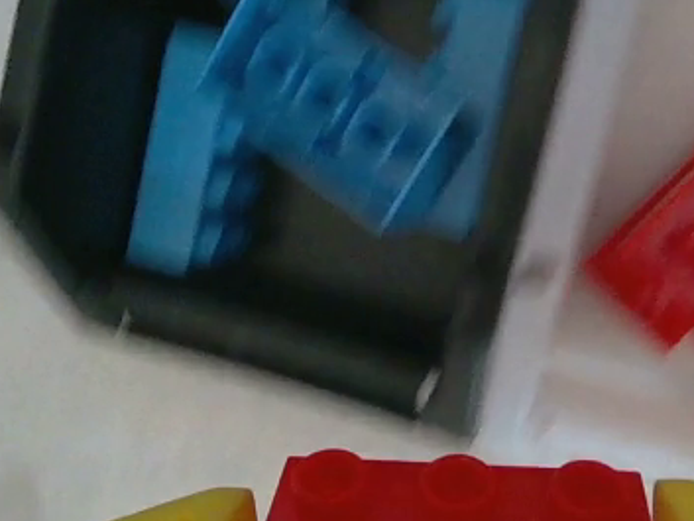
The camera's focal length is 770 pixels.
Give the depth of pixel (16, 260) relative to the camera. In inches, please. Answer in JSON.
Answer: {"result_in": 10.9}
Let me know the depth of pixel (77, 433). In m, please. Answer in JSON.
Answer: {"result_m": 0.276}
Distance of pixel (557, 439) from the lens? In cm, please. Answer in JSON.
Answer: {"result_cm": 18.6}
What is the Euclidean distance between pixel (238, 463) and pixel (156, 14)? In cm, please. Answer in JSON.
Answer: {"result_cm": 14.2}
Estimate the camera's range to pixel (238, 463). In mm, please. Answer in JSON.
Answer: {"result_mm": 260}
